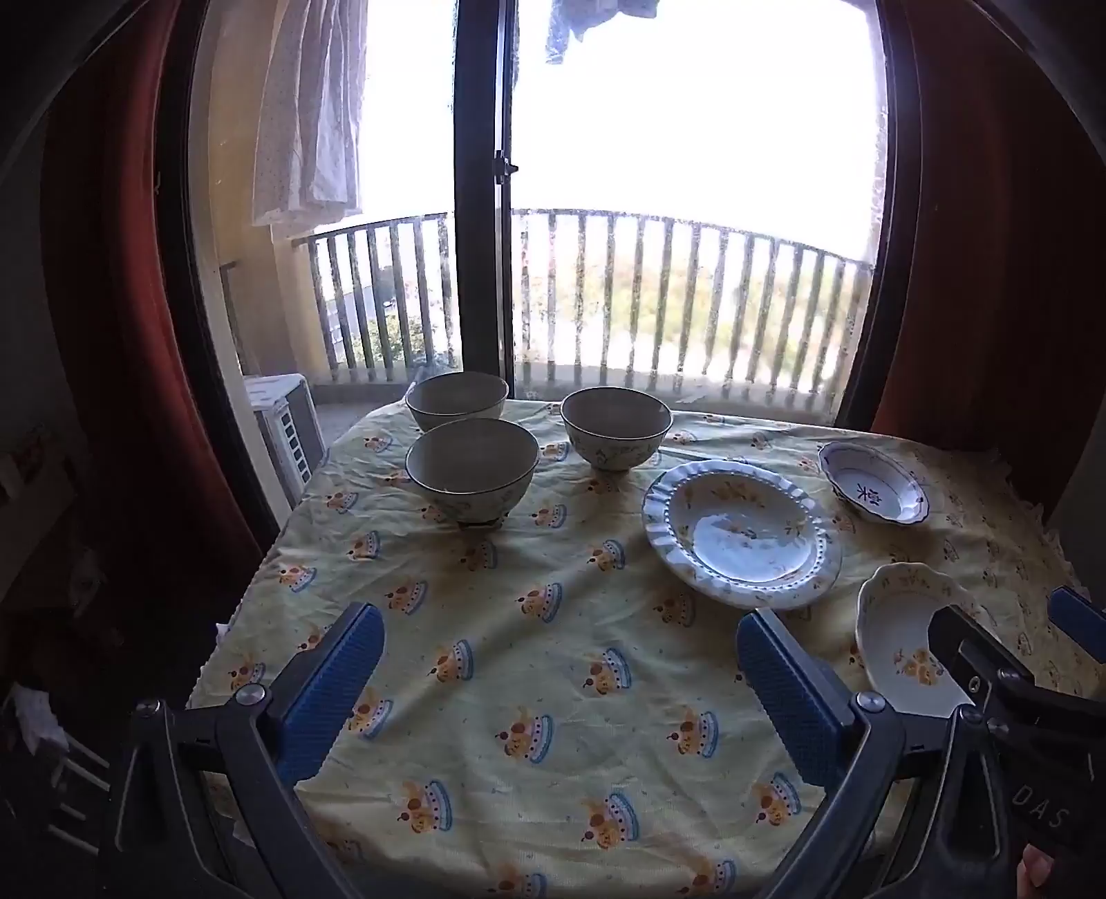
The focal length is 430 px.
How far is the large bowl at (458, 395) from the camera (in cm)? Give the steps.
Real size ≈ 12.8 cm
Edges: (408, 407), (508, 388)
Apparent size = √((508 − 408)² + (407 − 388)²) = 102 px
Distance from the camera = focal length × real size / apparent size = 430 × 12.8 / 102 = 54.0 cm
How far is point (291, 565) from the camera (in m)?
0.349
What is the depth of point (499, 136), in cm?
51.2
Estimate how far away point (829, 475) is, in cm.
44.8
